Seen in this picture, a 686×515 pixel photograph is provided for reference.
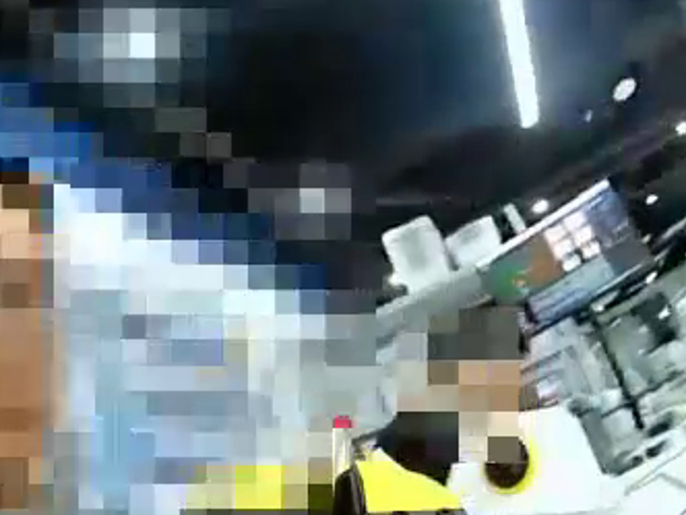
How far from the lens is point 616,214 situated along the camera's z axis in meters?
1.35

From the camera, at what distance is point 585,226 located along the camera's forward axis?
141.7 cm

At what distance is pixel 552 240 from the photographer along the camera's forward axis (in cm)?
149.2

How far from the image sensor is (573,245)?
1437 millimetres
